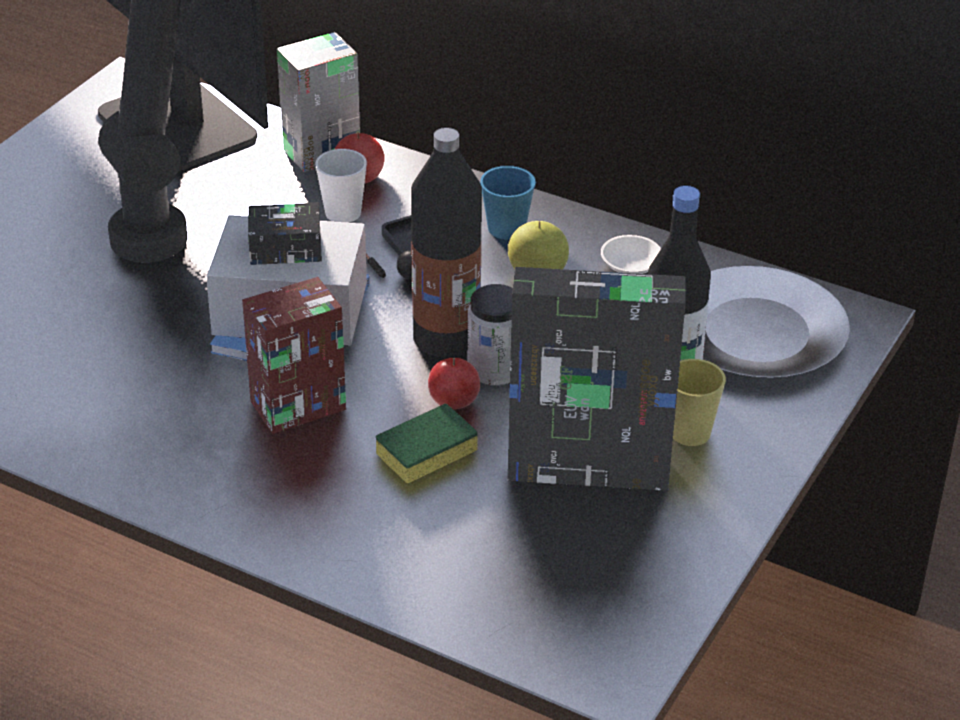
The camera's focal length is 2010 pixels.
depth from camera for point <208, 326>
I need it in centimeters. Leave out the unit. 264
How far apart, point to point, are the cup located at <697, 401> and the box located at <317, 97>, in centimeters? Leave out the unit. 79
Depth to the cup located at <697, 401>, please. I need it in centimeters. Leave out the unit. 240
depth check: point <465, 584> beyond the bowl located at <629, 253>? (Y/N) N.
